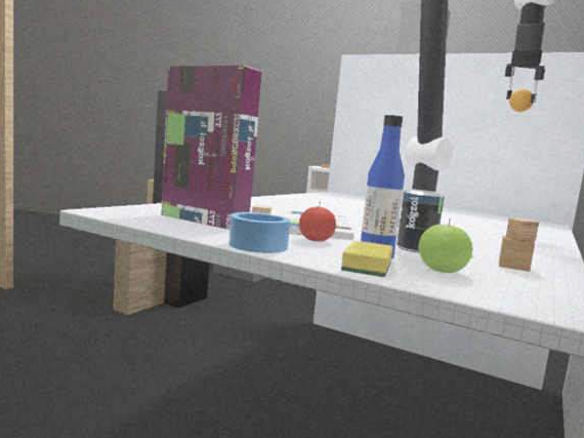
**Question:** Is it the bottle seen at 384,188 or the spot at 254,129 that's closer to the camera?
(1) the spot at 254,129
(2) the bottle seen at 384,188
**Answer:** 2

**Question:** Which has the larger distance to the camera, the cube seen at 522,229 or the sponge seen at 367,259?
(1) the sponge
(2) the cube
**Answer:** 2

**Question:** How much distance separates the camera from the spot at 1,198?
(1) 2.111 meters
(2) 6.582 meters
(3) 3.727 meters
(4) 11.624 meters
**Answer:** 1

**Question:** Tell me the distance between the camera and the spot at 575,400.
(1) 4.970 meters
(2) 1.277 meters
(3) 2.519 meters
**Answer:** 2

